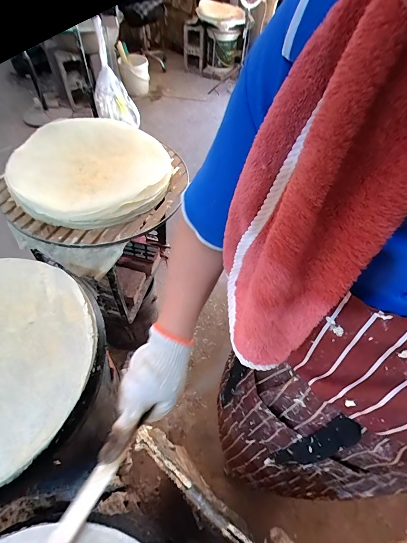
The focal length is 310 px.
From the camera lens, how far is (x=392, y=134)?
0.160 m

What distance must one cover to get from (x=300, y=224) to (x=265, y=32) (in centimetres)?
15.4

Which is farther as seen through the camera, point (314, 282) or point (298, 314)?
point (298, 314)

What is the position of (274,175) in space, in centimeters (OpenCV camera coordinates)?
(5.3, -7.2, 23.1)

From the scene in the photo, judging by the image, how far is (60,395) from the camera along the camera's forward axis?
445mm

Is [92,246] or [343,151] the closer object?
[343,151]

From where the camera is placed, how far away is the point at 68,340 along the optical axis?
19.57 inches

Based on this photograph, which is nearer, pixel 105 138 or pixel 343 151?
pixel 343 151

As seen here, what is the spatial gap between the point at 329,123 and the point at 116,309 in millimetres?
919

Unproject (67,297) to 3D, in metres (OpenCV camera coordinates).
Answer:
(-0.240, 0.045, 0.544)

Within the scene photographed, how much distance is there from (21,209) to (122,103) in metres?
0.526

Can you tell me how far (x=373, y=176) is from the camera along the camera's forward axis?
170 mm

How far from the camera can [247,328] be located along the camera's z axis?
253 millimetres

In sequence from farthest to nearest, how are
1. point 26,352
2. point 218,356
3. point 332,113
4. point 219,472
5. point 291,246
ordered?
point 218,356, point 219,472, point 26,352, point 291,246, point 332,113

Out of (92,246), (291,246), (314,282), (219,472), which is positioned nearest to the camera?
(291,246)

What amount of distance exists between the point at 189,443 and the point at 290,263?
119.3cm

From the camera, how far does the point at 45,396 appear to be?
0.442 m

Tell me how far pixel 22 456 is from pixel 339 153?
49.3 centimetres

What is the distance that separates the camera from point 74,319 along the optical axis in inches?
20.47

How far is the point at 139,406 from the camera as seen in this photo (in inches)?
15.08

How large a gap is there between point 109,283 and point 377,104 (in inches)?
31.62

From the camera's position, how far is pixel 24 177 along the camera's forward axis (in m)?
0.721

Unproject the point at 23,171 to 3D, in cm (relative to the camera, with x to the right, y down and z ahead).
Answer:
(-42.7, -23.7, 73.0)
